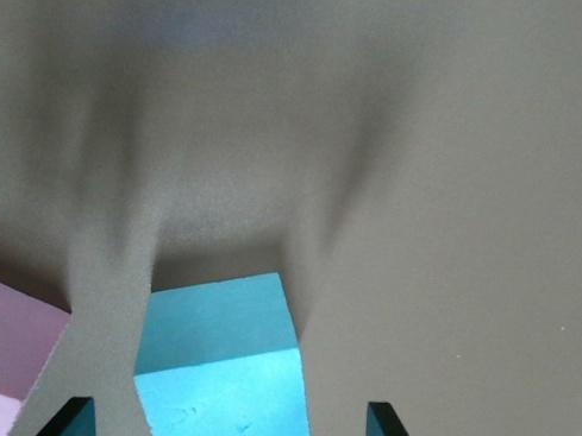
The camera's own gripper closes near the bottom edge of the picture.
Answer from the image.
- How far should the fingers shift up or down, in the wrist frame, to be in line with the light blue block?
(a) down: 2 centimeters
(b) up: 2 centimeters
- (b) up: 2 centimeters
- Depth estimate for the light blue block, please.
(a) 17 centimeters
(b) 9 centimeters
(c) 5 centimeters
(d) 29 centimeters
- (a) 17 centimeters
